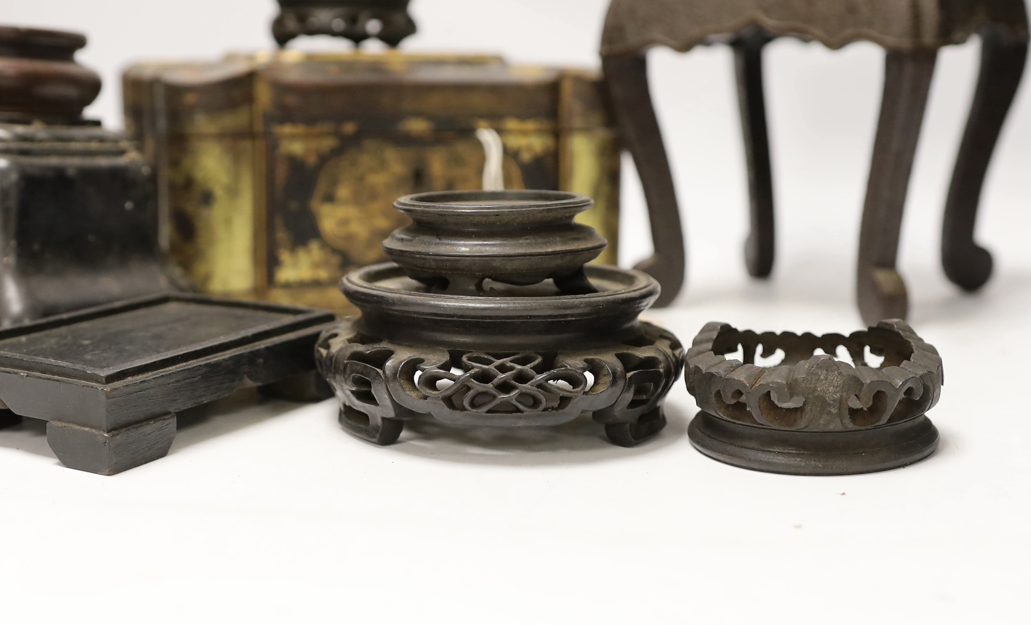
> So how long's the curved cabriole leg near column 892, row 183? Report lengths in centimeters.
13.1 cm
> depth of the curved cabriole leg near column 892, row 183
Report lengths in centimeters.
82.6 cm
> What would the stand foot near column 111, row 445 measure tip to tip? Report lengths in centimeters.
4.4 cm
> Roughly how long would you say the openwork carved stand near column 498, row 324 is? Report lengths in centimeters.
13.0 cm
